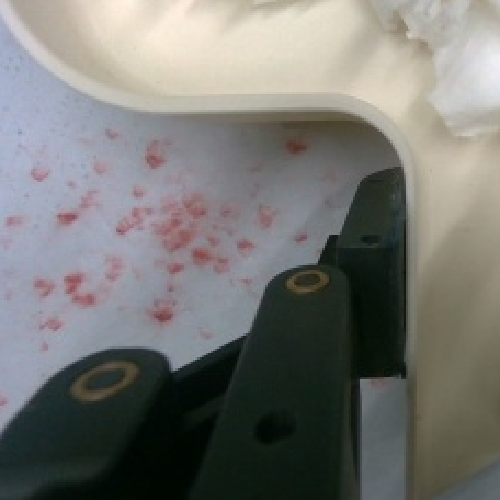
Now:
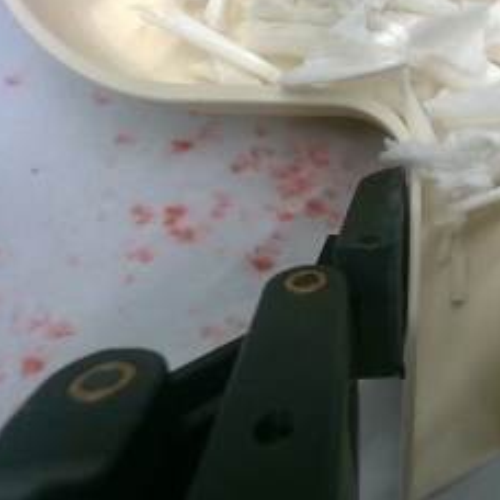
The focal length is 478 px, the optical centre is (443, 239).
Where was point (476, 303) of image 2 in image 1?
moved
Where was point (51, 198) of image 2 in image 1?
out of view
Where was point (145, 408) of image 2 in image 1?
on the gripper
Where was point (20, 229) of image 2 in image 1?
out of view
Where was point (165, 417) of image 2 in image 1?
on the gripper
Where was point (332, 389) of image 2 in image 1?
on the gripper
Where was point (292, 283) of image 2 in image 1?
on the gripper
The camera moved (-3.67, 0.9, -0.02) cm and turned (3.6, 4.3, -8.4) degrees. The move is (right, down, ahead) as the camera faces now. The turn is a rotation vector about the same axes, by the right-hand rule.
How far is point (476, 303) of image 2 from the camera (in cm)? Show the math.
Same point in image 1: it moved, so can't triangulate
Depth ≈ 9.1 cm
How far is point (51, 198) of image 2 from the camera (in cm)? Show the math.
Same point in image 1: out of view, so can't triangulate
Depth ≈ 10.0 cm
